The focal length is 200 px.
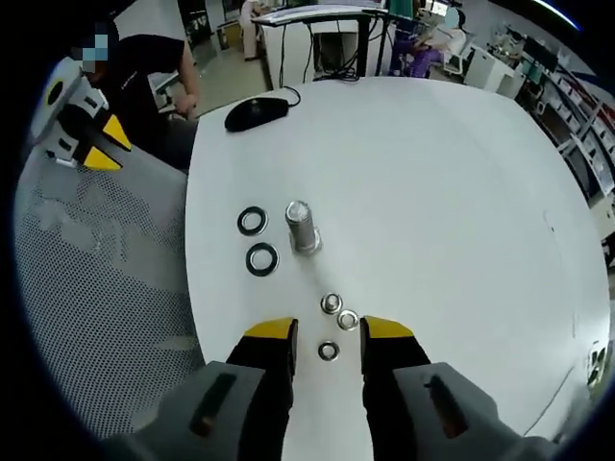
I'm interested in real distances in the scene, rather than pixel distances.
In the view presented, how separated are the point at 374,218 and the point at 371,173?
64 mm

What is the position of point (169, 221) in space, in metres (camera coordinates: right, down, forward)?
(-0.203, -0.012, 0.220)

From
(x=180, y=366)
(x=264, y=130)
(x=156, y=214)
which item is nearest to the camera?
(x=180, y=366)

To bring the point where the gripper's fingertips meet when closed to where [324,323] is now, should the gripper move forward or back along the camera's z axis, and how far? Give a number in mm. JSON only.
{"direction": "forward", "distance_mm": 43}

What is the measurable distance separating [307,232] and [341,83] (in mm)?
378

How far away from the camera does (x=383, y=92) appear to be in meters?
0.333

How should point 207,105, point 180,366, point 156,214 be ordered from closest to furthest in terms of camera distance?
point 180,366 → point 156,214 → point 207,105

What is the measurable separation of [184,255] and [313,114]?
0.956ft

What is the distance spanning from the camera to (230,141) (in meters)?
0.280

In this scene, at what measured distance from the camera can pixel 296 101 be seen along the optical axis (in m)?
0.321

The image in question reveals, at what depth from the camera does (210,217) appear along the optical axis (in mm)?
222

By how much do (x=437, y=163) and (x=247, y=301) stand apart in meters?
0.300

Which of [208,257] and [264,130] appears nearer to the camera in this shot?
[208,257]

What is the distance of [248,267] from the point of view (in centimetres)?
19.4

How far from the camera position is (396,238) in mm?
202

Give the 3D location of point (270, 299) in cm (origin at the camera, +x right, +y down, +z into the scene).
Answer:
(-4.6, 6.5, 18.1)

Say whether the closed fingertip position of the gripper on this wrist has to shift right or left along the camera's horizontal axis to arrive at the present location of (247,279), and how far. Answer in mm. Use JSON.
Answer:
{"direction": "left", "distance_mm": 83}

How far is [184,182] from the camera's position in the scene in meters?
0.258

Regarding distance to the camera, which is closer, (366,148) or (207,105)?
(366,148)

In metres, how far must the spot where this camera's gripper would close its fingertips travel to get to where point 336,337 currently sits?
0.056

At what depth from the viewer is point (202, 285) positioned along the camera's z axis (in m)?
0.187

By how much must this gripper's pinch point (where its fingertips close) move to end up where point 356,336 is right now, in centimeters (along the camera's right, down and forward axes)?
(2.2, 4.1, 3.6)

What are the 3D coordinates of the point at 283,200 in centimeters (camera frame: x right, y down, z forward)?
(-4.0, -3.4, 22.6)

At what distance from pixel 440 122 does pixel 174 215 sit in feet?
1.552

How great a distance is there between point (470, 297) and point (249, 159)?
327 millimetres

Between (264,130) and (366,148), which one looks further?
(264,130)

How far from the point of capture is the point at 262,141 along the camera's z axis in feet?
0.894
